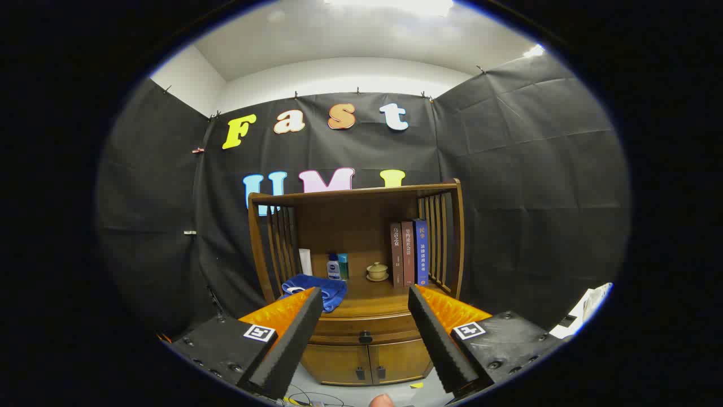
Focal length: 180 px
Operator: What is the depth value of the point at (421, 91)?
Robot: 125.8 cm
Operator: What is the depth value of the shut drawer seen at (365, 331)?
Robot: 41.2 cm
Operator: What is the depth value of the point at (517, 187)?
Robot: 68.7 cm
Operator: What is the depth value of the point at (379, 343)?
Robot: 40.5 cm
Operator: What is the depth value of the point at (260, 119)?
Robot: 108.8 cm
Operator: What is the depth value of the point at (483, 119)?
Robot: 84.1 cm
